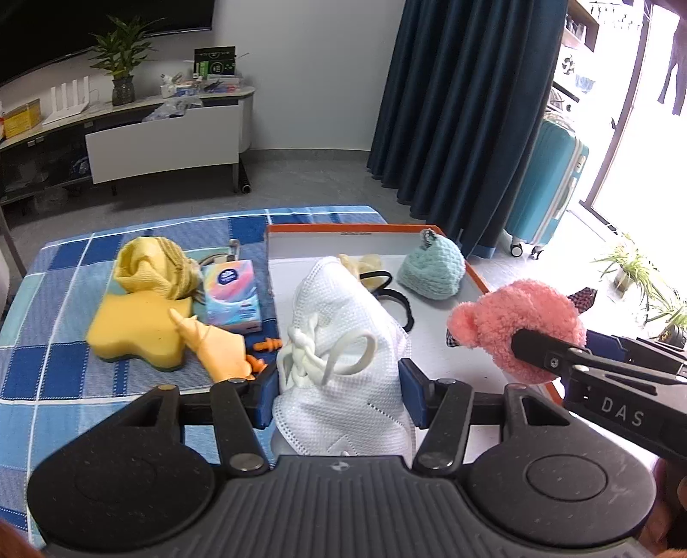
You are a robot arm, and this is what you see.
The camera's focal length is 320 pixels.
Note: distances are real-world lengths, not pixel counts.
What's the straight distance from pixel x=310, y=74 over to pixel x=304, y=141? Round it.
~15 inches.
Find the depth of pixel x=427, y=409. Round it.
~4 inches.
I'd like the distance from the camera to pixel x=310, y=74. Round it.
~52 inches.
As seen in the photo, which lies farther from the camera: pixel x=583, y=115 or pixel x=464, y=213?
Pixel x=583, y=115.
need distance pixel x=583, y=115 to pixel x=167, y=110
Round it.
~90 inches.
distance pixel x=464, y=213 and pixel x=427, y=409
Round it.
~46 inches.
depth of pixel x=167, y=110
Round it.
~35 inches.
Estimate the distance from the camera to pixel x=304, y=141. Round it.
~63 inches.
